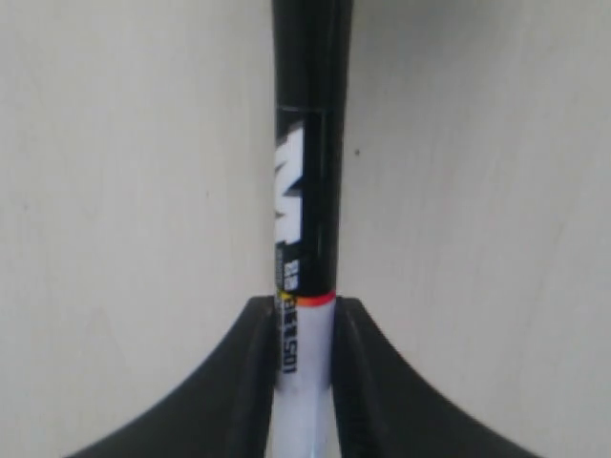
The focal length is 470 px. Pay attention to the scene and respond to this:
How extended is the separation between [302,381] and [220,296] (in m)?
0.056

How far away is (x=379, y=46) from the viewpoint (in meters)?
0.116

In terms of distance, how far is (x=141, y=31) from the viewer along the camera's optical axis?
0.125m

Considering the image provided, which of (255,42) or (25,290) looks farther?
(25,290)

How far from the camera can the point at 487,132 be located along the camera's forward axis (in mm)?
118

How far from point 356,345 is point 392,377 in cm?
1.1

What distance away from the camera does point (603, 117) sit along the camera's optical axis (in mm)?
112

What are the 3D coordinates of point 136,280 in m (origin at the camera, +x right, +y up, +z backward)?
(-0.055, -0.024, -0.156)

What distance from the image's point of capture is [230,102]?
12.8 centimetres

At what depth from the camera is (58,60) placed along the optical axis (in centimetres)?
13.3

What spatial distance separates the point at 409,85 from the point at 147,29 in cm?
7.0

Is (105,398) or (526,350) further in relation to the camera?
(105,398)

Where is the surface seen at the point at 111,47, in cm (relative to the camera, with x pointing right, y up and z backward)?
(-5.2, 4.4, -12.9)

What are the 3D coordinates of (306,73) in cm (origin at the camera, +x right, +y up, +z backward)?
(0.1, 2.3, -8.2)

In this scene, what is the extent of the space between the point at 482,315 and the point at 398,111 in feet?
0.211

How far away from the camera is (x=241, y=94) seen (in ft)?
0.415

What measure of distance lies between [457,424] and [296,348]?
0.042 m

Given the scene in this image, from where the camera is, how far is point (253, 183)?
13.5 cm

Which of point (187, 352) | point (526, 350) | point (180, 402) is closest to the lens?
point (180, 402)

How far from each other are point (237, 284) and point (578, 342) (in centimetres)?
10.1

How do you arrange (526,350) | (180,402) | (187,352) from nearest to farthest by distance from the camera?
(180,402), (526,350), (187,352)

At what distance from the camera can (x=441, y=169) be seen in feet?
0.406

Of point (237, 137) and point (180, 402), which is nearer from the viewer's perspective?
point (180, 402)
